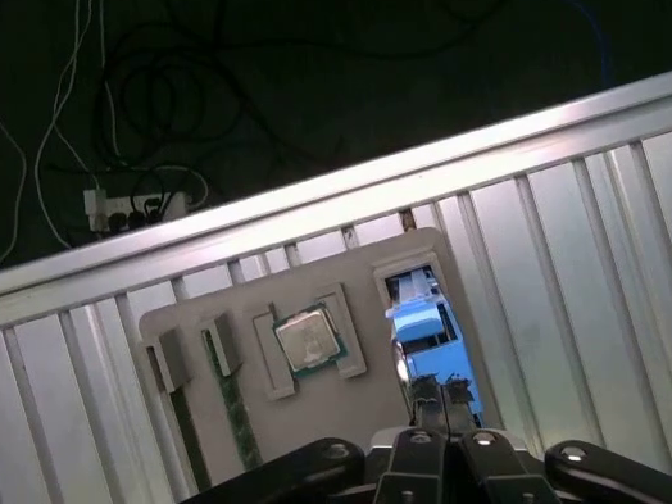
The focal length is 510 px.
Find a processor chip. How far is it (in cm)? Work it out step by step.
Pixel: (307, 336)
Edges: (298, 315), (320, 365)
Size in pixels = √((320 - 298)² + (365 - 315)²) = 55 px
True size ≈ 3.5 cm
Depth = focal length × true size / size in pixels = 510 × 3.5 / 55 = 32.5 cm
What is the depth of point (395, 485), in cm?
9.4
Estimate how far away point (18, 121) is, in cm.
117.2
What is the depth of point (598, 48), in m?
1.149
